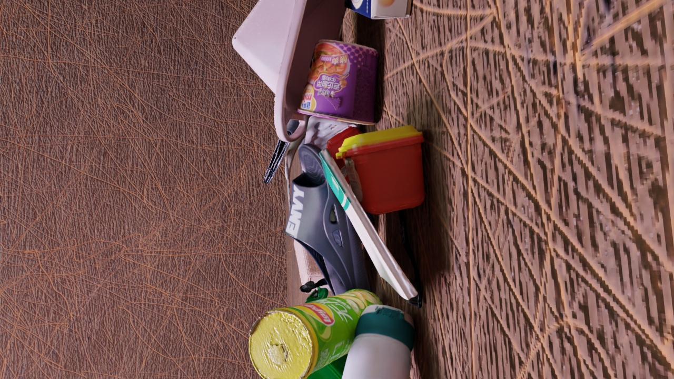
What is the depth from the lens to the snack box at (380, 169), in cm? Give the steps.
Edges: (380, 130), (380, 214)
Real size parallel to the image plane ≈ 8.5 cm
Apparent size = 214 - 130 = 84 px
Focal length ≈ 480 px
Depth = focal length * real size / apparent size = 480 * 8.5 / 84 = 48.6 cm
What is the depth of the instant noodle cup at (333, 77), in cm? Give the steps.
Edges: (348, 43), (334, 119)
Real size parallel to the image plane ≈ 10.5 cm
Apparent size = sqrt((348 - 334)^2 + (119 - 43)^2) = 77 px
Depth = focal length * real size / apparent size = 480 * 10.5 / 77 = 65.5 cm
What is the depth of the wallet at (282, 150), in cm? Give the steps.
Edges: (295, 119), (264, 183)
Real size parallel to the image plane ≈ 12.0 cm
Apparent size = sqrt((295 - 264)^2 + (183 - 119)^2) = 71 px
Depth = focal length * real size / apparent size = 480 * 12.0 / 71 = 81.1 cm
